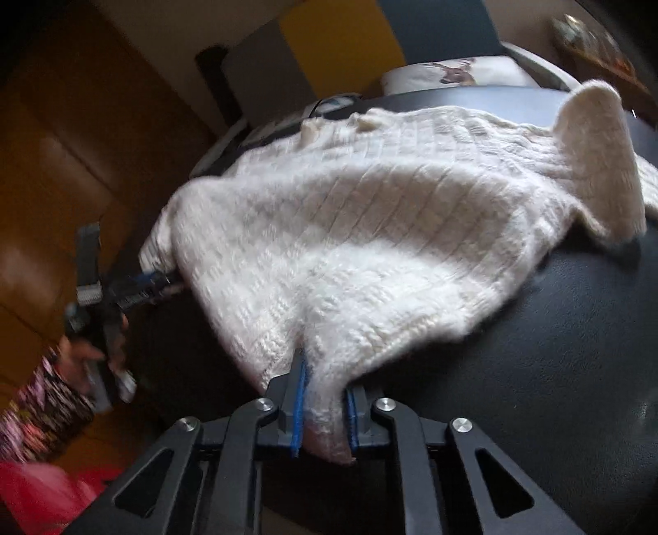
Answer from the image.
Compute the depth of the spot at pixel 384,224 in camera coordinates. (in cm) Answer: Its depth is about 16.9 cm.
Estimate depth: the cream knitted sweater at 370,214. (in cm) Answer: I'd say 17.5 cm.
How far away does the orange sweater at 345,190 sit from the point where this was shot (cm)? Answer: I can't tell, because I don't see any orange sweater.
